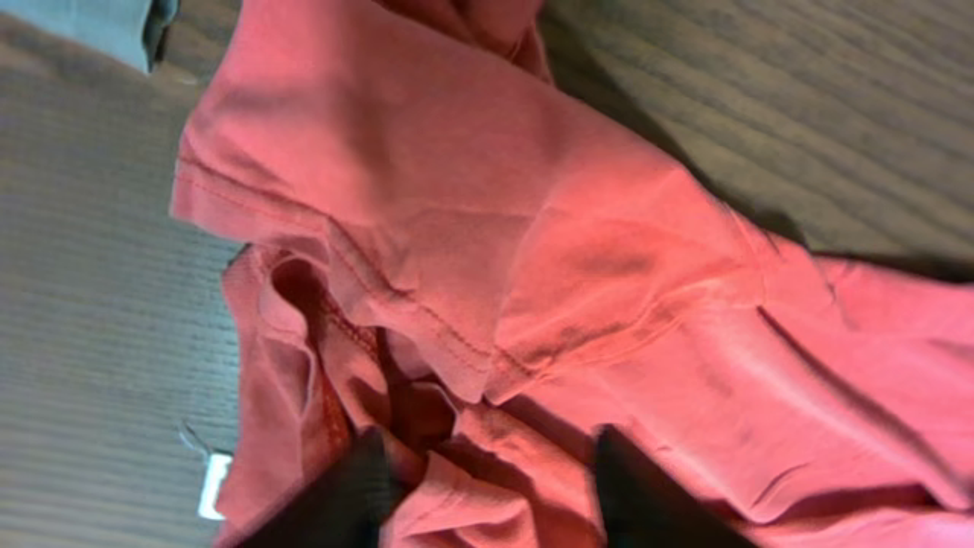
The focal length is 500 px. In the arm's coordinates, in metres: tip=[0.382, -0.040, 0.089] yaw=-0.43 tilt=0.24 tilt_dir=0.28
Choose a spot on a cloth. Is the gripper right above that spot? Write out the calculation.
Cloth: pixel (502, 289)
Where the gripper would land: (449, 315)
Offset right in the image ≈ 0.019 m
Offset up in the image ≈ 0.007 m
Image right, in the arm's axes = (cos(yaw), sin(yaw)) = (cos(-0.43), sin(-0.43)) = (0.909, -0.417)
Image up, in the arm's axes = (-sin(yaw), cos(yaw)) = (0.417, 0.909)
Move = offset right * image right + offset up * image up = 0.019 * (0.909, -0.417) + 0.007 * (0.417, 0.909) = (0.020, -0.002) m
New position = tip + move = (0.382, -0.040) + (0.020, -0.002) = (0.402, -0.042) m
Distance to move = sqrt(0.020^2 + (-0.002)^2) = 0.02010 m
Lined up (within 0.02 m)? 0.02010 >= 0.02, so no
